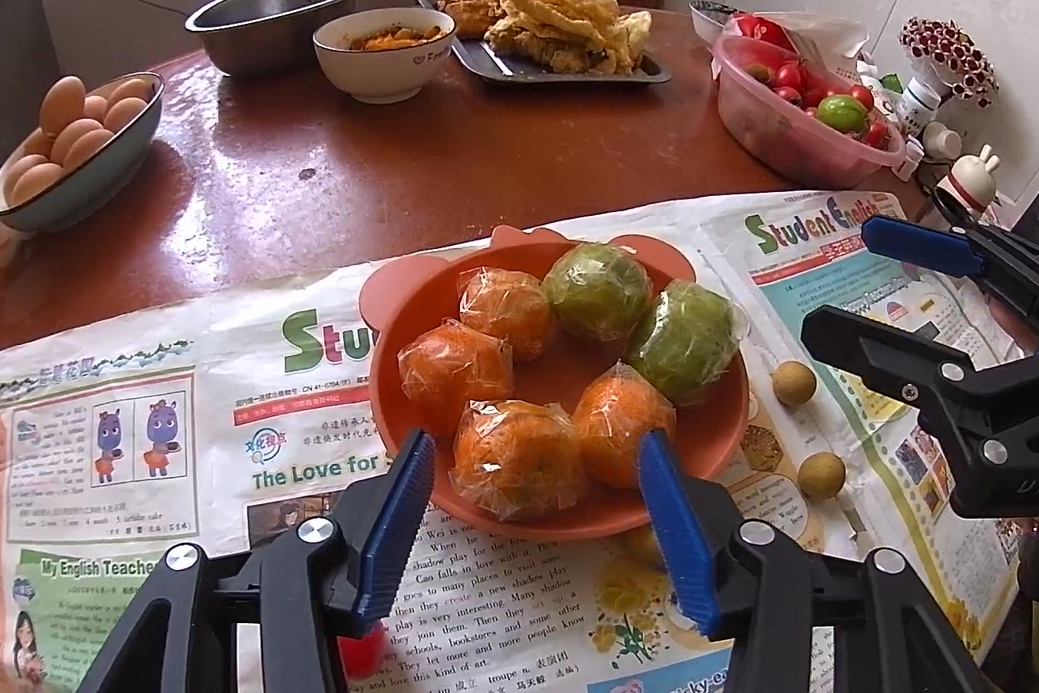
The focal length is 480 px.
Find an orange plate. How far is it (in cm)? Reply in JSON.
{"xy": [408, 296], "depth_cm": 19.2}
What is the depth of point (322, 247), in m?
0.24
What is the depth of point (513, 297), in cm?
18.9
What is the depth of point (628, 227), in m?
0.28
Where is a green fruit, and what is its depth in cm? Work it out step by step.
Position in the image: (596, 290)
Endpoints: (557, 261), (636, 321)
Size in the image = √((636 − 557)² + (321 − 261)²) = 99 px
Real size ≈ 4.1 cm
Distance from the camera = focal length × real size ÷ size in the image = 480 × 4.1 ÷ 99 = 19.9 cm
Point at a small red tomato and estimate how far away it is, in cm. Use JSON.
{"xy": [362, 654], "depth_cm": 11.6}
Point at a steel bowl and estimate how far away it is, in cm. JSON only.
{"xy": [259, 29], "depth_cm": 28.6}
